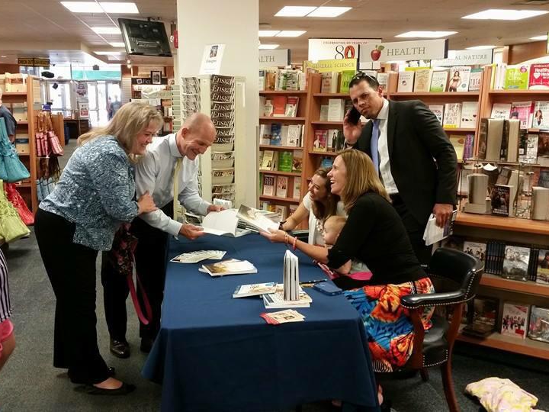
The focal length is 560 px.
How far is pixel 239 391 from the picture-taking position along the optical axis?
1956 millimetres

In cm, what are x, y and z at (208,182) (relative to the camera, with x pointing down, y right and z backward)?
(-16, -46, -393)

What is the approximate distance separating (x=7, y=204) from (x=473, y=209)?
4.34m

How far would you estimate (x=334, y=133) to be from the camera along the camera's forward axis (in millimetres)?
6435

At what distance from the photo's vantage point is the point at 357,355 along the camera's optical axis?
2.02 meters

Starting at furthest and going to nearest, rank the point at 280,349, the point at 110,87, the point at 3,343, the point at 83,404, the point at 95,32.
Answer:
the point at 110,87, the point at 95,32, the point at 83,404, the point at 3,343, the point at 280,349

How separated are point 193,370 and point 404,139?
2.04m

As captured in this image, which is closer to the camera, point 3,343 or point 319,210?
point 3,343

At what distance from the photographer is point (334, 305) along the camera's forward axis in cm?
215

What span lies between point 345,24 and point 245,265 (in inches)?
398

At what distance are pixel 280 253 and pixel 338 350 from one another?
957 mm

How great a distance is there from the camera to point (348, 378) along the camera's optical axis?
6.70 feet

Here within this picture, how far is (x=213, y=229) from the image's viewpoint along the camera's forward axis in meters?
3.14

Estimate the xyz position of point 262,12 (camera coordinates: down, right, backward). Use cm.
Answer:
(-354, -22, -1027)

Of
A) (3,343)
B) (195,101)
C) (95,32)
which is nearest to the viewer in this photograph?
(3,343)

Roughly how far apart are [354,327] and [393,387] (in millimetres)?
1322

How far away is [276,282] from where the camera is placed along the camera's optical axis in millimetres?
2423

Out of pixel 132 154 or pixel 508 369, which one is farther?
pixel 508 369

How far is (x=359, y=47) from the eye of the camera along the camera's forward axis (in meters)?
7.18

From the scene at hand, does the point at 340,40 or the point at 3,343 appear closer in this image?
the point at 3,343

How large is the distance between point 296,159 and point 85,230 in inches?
177

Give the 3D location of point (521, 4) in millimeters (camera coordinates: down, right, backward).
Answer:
(-3296, 4057, -9317)

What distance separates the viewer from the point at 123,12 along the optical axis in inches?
404
